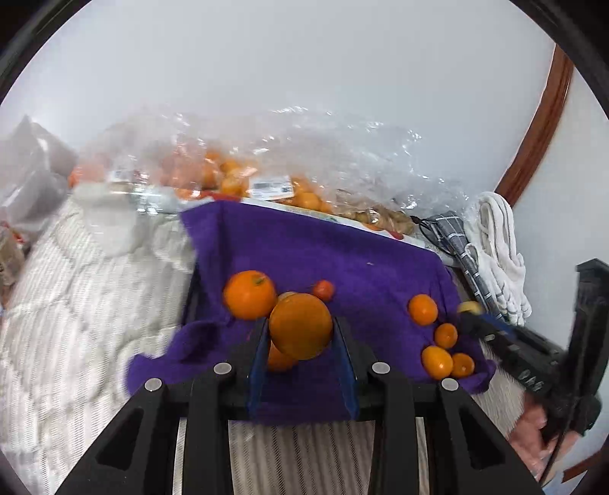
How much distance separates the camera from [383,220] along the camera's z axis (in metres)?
0.36

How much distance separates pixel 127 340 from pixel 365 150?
15.09 inches

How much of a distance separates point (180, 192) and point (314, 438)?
277mm

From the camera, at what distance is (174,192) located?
231mm

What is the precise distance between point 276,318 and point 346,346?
3.8cm

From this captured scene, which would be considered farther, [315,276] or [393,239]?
[393,239]

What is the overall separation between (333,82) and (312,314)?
364 mm

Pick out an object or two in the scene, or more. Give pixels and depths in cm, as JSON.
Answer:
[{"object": "orange", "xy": [301, 326], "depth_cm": 10.8}]

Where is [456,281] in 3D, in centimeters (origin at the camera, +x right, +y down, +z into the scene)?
(29.4, 3.2, 37.3)

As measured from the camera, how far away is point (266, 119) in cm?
29.8

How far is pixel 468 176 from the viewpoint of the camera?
1.389 feet

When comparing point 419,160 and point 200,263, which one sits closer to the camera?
point 200,263

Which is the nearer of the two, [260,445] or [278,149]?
[260,445]

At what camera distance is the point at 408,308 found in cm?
26.1

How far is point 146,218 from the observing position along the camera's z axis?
8.97 inches

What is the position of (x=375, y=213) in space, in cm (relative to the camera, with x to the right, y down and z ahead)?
(12.0, -8.2, 35.9)

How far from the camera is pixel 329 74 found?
0.908 ft

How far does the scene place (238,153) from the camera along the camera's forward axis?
0.915ft
